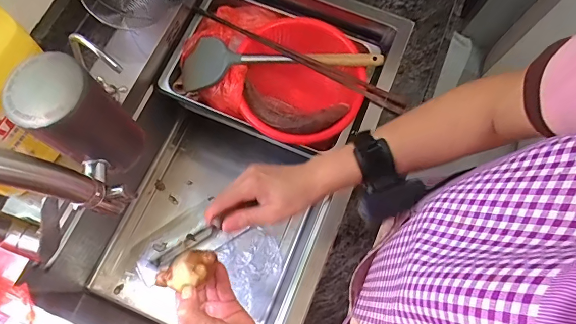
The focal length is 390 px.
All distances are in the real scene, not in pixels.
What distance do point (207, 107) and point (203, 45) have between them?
0.106 m

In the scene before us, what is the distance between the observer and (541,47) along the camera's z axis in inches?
55.51

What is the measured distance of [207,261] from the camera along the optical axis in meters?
0.376

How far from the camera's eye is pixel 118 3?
2.135 ft

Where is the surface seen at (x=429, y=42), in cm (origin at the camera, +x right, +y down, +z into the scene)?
(24.2, -20.6, 69.9)

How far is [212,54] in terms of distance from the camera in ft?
2.203

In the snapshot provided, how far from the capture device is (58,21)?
0.594 meters

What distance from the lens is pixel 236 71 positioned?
26.30 inches

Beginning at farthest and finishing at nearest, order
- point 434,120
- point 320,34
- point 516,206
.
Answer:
point 320,34 > point 434,120 > point 516,206

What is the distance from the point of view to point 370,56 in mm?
680

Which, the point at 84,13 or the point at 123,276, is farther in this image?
the point at 123,276

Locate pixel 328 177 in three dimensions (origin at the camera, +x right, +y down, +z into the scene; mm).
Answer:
(43, 17, 429)

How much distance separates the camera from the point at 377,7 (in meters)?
0.705

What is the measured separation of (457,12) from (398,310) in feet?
2.082

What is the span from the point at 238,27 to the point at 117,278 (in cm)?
51.1

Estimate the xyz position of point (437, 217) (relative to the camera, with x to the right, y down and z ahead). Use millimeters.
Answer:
(113, 42, 305)

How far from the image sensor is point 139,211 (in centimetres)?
76.7

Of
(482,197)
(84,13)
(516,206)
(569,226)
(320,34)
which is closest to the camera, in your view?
(569,226)

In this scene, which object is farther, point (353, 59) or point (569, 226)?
point (353, 59)

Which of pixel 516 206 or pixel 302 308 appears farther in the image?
pixel 302 308

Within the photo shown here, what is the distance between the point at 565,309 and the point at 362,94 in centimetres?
51.7

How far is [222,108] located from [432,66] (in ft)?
1.187

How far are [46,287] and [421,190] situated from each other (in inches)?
22.68
